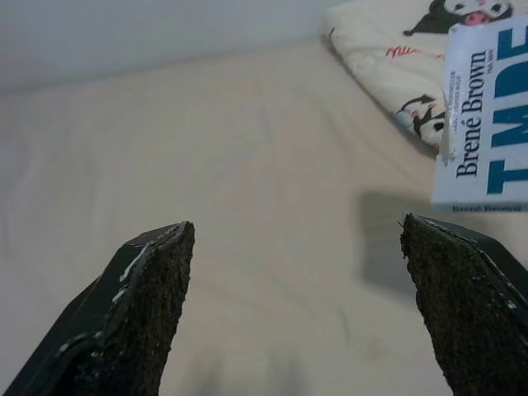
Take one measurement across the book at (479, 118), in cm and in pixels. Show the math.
Physical size ~ 14.2 cm
Opposite edges: (479, 25), (479, 211)
Size in pixels = 211 - 25 = 186 px
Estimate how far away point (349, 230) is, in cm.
42.4
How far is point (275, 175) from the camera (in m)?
0.512
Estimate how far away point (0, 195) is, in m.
0.581
